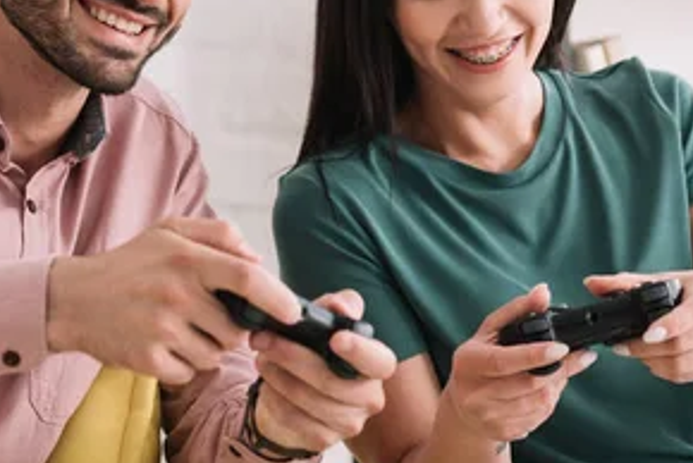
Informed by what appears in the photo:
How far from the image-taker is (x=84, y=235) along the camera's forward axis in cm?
168

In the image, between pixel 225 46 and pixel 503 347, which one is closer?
pixel 503 347

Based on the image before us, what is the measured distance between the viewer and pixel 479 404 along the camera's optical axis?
1.56 meters

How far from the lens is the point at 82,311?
3.96 feet

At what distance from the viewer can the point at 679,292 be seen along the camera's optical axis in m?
1.53

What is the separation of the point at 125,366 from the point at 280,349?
0.62ft

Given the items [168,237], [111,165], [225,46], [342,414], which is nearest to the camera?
[168,237]

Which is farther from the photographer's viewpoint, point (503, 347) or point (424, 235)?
point (424, 235)

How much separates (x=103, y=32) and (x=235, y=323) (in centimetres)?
48

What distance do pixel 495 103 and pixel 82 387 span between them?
0.56 m

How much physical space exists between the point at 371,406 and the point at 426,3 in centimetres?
55

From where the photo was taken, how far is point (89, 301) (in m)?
1.20

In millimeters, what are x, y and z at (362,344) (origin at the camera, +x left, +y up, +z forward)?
(-11, -83, 1323)

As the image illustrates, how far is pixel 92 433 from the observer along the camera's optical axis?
1.64 metres

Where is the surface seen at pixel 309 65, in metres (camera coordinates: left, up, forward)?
(0.06, 0.25, 2.73)

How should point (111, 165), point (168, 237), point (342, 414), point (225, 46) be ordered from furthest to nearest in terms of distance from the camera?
point (225, 46) → point (111, 165) → point (342, 414) → point (168, 237)

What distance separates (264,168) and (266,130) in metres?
0.06

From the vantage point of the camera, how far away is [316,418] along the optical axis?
1.44 metres

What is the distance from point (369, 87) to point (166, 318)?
29.6 inches

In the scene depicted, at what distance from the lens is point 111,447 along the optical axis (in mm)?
1643

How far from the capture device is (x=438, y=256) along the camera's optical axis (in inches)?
71.2

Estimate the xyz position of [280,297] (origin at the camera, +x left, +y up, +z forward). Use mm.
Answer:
(43, -43, 1187)
